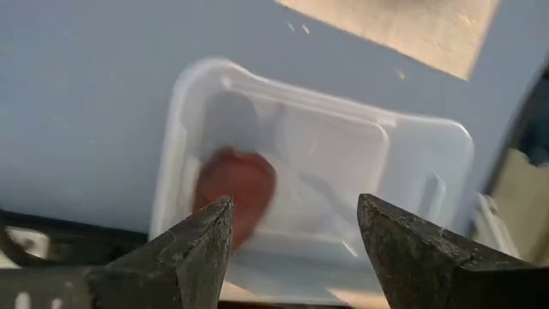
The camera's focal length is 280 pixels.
Which direction, left or right, aligns the end effector with the dark-red fruit near (236, 189)?
left
After going 13 centimeters forward, am I still short of the dark-red fruit near (236, 189)?
no
